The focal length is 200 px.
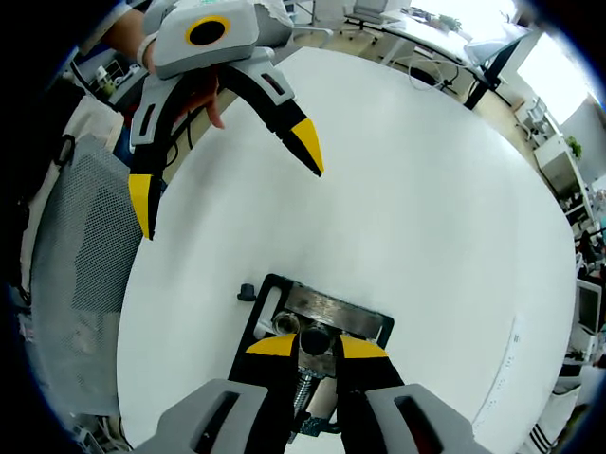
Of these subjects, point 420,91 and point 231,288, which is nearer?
point 231,288

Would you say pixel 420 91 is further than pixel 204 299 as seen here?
Yes

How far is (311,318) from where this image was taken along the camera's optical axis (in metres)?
0.131

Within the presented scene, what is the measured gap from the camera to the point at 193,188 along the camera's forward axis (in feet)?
0.746

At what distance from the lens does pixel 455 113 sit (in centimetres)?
29.7

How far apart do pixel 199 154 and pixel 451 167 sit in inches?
14.83

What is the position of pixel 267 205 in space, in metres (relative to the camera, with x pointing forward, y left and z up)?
(0.218, 0.039, 0.024)

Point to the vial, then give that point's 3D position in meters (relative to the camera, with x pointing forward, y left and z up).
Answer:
(285,325), at (0.125, 0.012, -0.067)

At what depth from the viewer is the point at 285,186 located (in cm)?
22.6

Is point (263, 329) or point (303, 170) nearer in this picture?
point (263, 329)

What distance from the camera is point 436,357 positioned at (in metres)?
0.160

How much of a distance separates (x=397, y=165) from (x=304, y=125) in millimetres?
159

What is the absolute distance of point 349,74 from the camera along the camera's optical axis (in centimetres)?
31.3

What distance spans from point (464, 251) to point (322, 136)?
9.63 inches

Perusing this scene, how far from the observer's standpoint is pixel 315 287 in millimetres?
190

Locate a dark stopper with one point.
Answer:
(313,339)

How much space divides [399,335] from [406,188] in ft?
0.578

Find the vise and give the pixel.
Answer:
[353,317]

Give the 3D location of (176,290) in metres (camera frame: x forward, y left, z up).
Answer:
(0.188, 0.145, -0.069)

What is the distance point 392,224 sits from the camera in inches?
8.32
